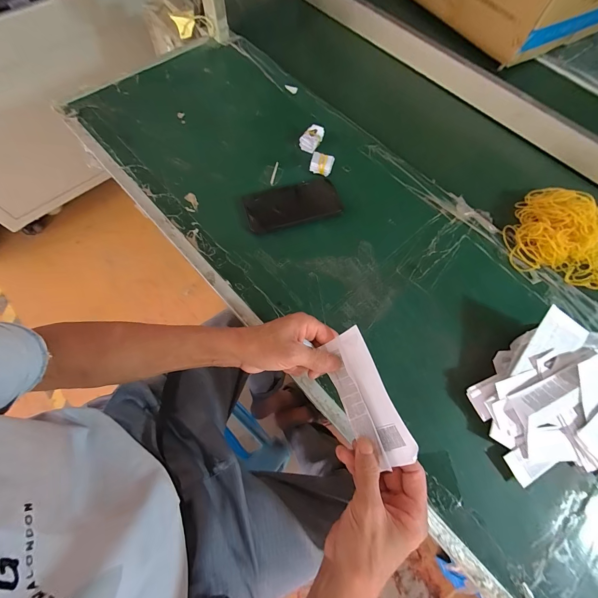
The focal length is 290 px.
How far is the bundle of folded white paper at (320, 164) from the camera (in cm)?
52.1
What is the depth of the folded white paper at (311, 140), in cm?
54.1
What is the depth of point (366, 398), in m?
0.312
